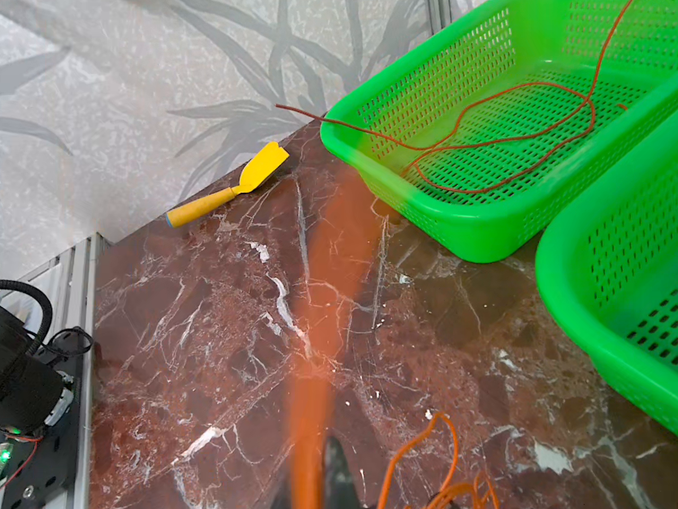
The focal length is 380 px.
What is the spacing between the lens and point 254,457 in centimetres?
31.7

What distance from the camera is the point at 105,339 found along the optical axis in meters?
0.465

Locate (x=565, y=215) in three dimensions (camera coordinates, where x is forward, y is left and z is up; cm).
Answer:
(25.0, -14.1, 2.3)

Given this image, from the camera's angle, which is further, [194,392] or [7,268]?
[7,268]

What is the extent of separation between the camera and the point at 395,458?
0.286 m

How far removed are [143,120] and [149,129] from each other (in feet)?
0.051

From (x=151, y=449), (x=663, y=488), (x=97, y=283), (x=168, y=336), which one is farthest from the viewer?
(x=97, y=283)

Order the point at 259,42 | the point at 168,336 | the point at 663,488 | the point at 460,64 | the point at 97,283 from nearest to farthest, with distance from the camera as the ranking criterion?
1. the point at 663,488
2. the point at 168,336
3. the point at 460,64
4. the point at 97,283
5. the point at 259,42

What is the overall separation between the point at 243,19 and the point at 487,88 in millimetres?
383

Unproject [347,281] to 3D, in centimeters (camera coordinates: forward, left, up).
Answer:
(40.4, -0.7, -2.6)

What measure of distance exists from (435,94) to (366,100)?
106mm

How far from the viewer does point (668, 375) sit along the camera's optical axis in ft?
0.599

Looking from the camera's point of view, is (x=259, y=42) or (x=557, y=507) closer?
(x=557, y=507)

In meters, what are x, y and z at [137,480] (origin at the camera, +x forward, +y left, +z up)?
(0.334, 0.178, -0.186)

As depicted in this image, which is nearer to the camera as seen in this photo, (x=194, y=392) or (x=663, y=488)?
(x=663, y=488)

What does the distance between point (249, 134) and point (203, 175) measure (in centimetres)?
11.1

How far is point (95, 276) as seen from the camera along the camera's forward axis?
56.2 cm

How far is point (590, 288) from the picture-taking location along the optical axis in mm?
274

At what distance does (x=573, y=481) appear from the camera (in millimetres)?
251

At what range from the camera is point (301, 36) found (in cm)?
63.4

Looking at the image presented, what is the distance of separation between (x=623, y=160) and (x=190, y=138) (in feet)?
1.957

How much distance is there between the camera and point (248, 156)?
2.309 feet

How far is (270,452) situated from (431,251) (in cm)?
22.8
